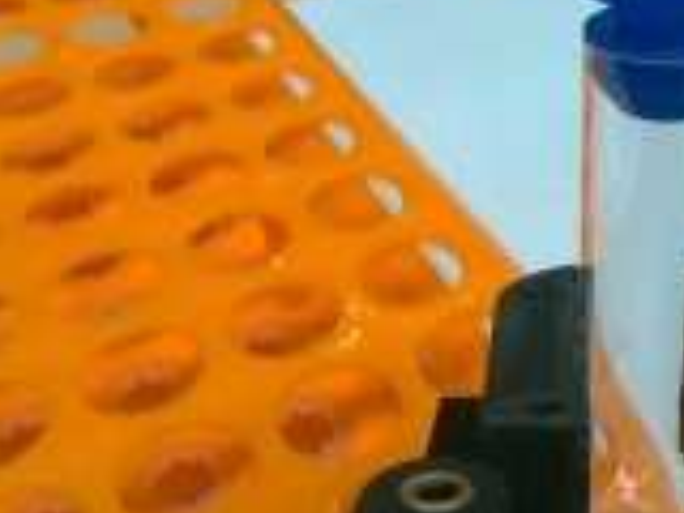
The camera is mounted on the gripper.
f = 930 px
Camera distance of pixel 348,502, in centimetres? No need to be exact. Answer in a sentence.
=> The camera depth at pixel 348,502 is 13 cm.
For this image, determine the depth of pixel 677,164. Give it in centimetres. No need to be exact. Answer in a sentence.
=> Looking through the camera, pixel 677,164 is about 7 cm away.
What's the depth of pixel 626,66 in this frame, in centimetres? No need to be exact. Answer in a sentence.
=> Seen from the camera, pixel 626,66 lies at a depth of 6 cm.
